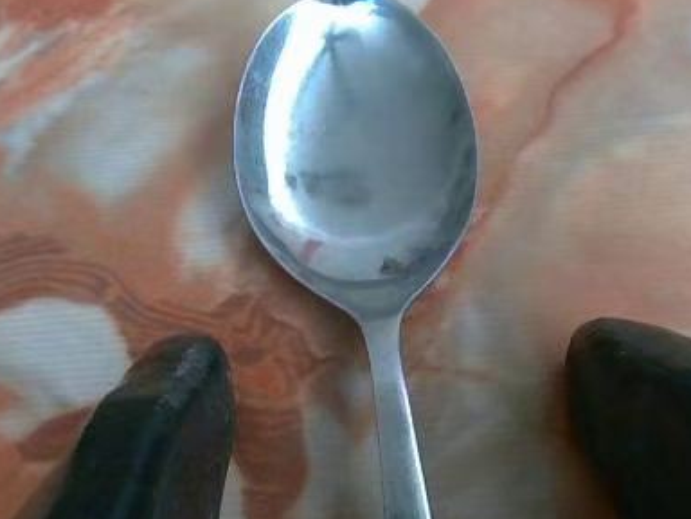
(1) depth of the surface at <150, 65>
Solution: 15.5 centimeters.
(2) How far is the spoon at pixel <366, 254> to the surface at <63, 150>?
Solution: 6.7 centimeters.
(3) What distance separates the surface at <9, 422> from the camera?
Solution: 11.0 centimeters.
(4) Which has the larger depth value, the surface at <294, 45> or the surface at <646, 390>?
Solution: The surface at <294, 45>.
(5) Is the spoon at pixel <366, 254> more than 21 centimeters from where the picture was taken?
Solution: No.
(6) When you look at this photo, can you tell me which of the two, the surface at <636, 492> or the surface at <63, 150>, is positioned farther away from the camera that took it?
Solution: The surface at <63, 150>.
(7) Distance of the surface at <510, 343> from the lens?
Solution: 11.0 centimeters.
(8) how far apart the surface at <150, 65> and the surface at <294, 45>
Solution: 4.5 centimeters.
